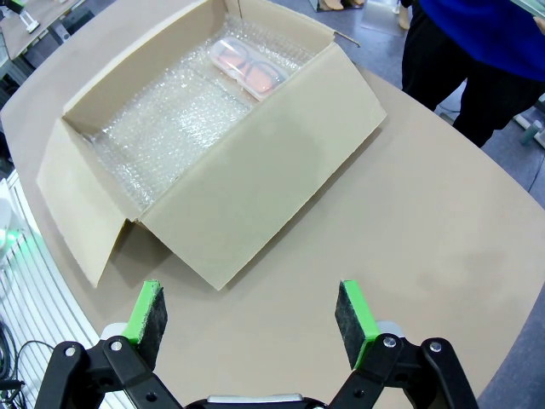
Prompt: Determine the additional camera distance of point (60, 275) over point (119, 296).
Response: Estimated 0.178 m.

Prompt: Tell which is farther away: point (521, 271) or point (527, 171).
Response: That would be point (527, 171).

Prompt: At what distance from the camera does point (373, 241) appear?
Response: That's 0.376 m.

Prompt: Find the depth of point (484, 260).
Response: Depth: 0.347 m.

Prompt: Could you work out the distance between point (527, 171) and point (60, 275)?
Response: I get 1.925 m.

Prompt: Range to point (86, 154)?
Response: Its depth is about 0.375 m.

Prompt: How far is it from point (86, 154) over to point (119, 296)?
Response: I'd say 0.207 m.

